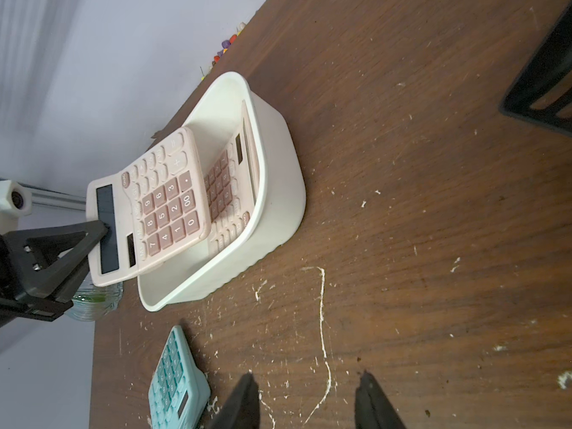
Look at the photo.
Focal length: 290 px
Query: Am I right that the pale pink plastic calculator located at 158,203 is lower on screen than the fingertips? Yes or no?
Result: no
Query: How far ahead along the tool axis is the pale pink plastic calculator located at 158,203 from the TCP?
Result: 0.192m
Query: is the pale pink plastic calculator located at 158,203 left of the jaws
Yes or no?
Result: yes
